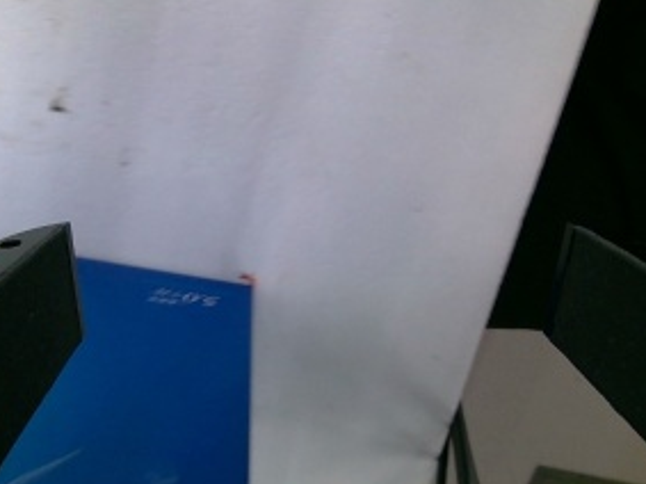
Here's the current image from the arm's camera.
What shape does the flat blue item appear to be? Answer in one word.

Rectangular

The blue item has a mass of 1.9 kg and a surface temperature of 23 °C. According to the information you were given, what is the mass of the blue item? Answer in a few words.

1.9 kg

is the spot at (179,457) more distant from the lens than the spot at (571,218)
Yes or no?

no

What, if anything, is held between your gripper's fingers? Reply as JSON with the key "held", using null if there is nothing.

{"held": null}

what is distance between the blue box @ (131,393) and the spot at (179,457)
Round it. Reply in plain English.

About 3 centimetres.

From where this photo was taken, how far away is the blue box @ (131,393)? Round it. Reply in plain English.

I'd estimate 17 centimetres.

Tell me the distance between the spot at (270,382) and the spot at (571,218). Round it. Reply in plain English.

Just about 27 centimetres.

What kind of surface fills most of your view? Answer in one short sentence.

It is a flat, whitish surface with a few dark marks on it.

